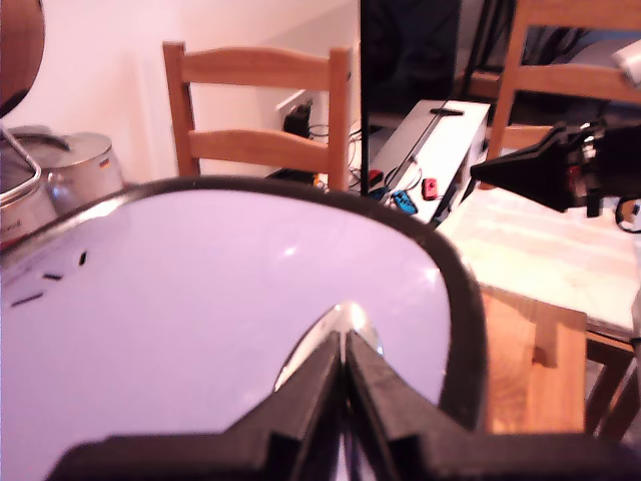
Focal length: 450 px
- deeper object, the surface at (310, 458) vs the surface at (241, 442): the surface at (310, 458)
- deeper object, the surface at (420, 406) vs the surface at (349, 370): the surface at (349, 370)
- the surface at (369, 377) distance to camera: 10.0 cm
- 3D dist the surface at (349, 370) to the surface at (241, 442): 5.8 cm
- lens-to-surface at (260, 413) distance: 8.6 cm
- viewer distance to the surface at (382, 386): 9.5 cm
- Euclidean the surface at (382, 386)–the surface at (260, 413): 2.6 cm
